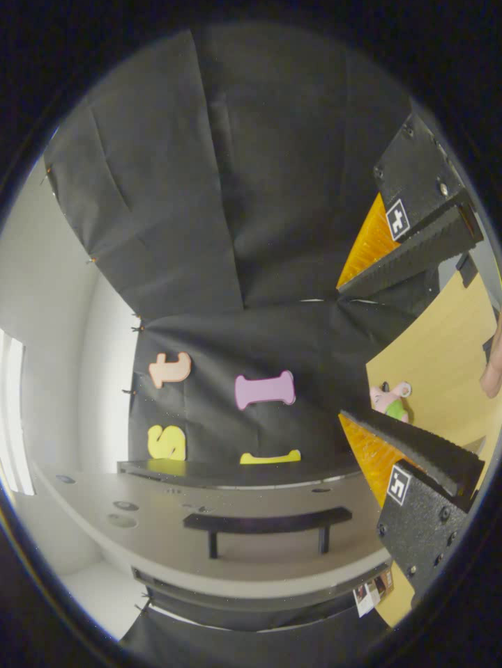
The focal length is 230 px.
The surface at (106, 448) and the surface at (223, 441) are 109 centimeters apart.
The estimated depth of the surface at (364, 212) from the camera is 66 centimeters.
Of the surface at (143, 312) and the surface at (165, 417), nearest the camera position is the surface at (165, 417).
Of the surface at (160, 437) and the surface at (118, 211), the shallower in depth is the surface at (118, 211).
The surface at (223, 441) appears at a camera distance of 96 centimeters.
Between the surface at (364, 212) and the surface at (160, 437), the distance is 143 centimeters.
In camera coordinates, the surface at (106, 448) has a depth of 114 centimeters.
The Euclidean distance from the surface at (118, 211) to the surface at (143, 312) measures 74 centimeters.
